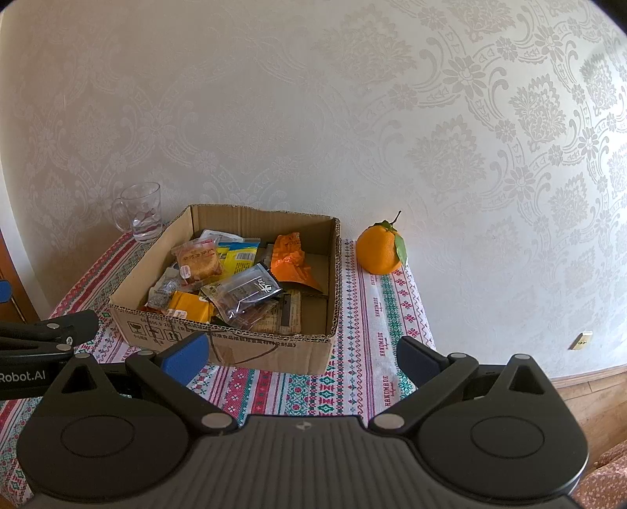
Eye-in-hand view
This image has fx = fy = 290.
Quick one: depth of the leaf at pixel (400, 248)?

443 mm

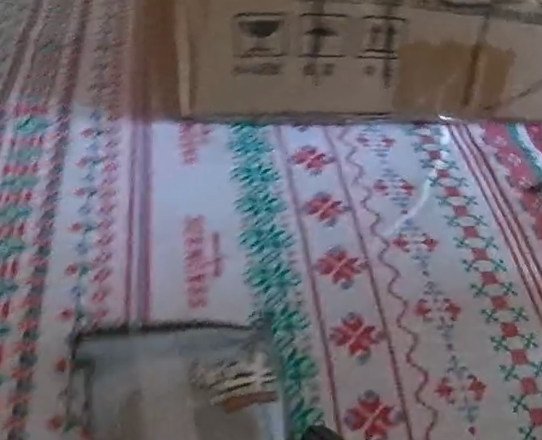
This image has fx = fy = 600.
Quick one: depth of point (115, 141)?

242 mm

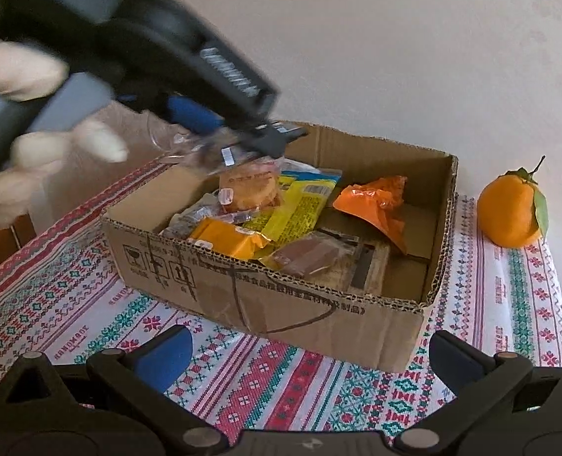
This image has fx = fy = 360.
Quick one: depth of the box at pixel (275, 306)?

225 mm

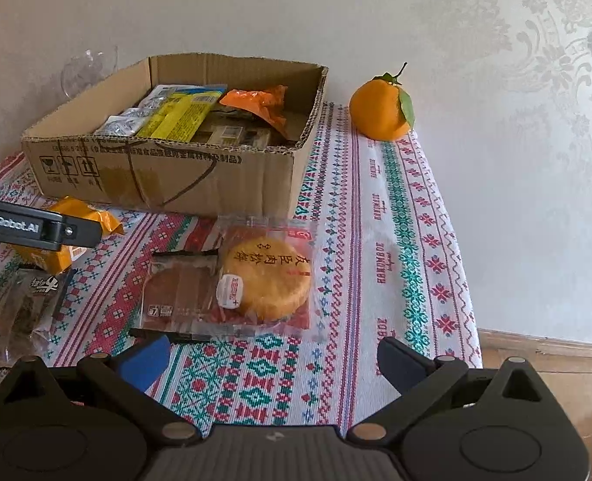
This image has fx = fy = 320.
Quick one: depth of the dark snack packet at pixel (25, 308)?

147 mm

